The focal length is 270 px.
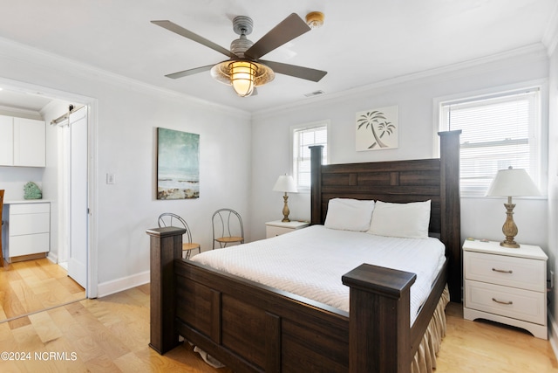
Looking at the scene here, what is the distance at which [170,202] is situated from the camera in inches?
145

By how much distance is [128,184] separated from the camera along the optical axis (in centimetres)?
324

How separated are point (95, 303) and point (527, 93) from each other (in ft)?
15.9

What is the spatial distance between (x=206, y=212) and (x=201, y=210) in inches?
3.3

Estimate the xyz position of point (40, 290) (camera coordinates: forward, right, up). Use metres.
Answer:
(3.14, -2.81, -1.22)

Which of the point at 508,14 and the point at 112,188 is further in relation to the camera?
the point at 112,188

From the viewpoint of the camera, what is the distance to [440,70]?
9.65 ft

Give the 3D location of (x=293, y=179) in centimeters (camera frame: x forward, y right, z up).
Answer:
(408, 22, 11)

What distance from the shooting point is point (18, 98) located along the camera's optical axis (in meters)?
4.02

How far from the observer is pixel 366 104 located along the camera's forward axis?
11.6 feet

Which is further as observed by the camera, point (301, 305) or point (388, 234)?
point (388, 234)

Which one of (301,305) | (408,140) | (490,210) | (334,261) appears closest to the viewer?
(301,305)

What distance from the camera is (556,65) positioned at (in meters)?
2.19

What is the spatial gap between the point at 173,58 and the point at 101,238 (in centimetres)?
210

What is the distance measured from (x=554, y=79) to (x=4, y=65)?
4.77m

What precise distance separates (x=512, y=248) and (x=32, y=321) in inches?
172

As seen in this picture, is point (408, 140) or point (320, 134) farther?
point (320, 134)

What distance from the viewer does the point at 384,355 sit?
993mm

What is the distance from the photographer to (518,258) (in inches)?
87.4

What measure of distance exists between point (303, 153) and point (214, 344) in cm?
305

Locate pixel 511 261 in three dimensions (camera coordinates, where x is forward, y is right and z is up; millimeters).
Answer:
(2242, 1951, -630)

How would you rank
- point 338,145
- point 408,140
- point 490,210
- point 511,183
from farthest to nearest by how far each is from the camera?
1. point 338,145
2. point 408,140
3. point 490,210
4. point 511,183

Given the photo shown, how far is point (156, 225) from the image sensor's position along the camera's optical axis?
3.51 meters
